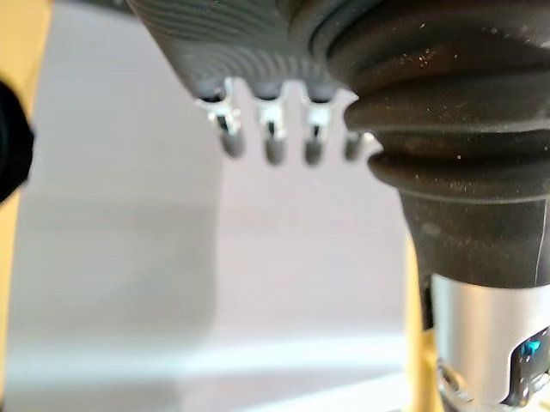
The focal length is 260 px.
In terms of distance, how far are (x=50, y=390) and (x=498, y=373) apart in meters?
0.733

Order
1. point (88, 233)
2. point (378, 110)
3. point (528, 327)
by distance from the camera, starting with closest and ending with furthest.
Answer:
point (378, 110) → point (528, 327) → point (88, 233)

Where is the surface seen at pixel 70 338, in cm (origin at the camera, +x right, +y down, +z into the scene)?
(-42.3, 24.8, 51.8)

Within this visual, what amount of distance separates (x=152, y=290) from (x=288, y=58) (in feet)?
2.022

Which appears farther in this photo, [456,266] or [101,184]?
[101,184]

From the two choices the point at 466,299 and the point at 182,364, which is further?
the point at 182,364

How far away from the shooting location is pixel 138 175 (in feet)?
1.891

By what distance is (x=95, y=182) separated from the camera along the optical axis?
0.548 m

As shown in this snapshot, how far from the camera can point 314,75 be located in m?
0.087

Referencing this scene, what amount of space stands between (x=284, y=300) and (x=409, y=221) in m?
0.661

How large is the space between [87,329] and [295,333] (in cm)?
47.0

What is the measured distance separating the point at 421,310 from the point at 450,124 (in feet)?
0.180

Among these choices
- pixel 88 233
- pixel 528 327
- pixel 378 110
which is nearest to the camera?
pixel 378 110

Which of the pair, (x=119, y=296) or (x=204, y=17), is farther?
(x=119, y=296)

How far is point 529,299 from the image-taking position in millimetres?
77

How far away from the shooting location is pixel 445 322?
0.069m

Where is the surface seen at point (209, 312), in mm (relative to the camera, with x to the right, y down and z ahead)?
(-174, 233, 620)

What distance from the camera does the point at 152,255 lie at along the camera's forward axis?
1.904 ft

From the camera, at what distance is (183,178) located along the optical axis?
1.994 ft

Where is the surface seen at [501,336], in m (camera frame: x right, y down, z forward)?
(0.067, 0.037, 0.079)

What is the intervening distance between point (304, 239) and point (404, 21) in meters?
0.677

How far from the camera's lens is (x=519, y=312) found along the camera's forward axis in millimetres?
77

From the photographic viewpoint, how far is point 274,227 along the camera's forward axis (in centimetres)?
68.1
